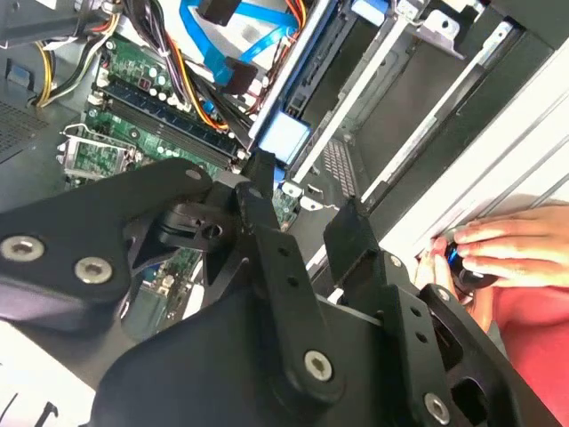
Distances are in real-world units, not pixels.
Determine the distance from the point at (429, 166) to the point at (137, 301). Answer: 37.1cm
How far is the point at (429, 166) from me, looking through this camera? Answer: 19.9cm
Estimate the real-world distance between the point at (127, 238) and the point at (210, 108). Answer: 25.3cm
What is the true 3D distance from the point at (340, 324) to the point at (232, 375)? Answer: 3.1cm
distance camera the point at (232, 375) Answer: 6.1cm
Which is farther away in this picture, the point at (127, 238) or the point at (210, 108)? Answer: The point at (210, 108)
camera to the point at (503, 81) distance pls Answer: 17.2cm
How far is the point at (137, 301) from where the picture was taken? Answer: 42.7cm
